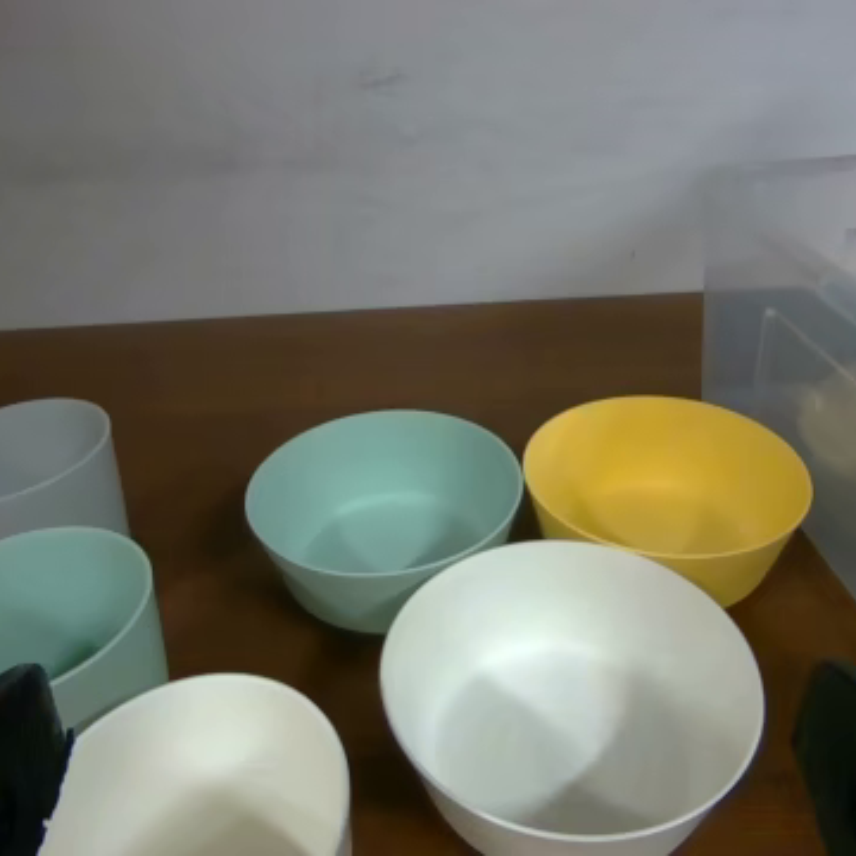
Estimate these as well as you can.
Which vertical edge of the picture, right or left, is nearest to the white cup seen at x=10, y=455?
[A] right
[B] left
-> [B] left
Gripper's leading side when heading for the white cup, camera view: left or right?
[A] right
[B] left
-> [B] left
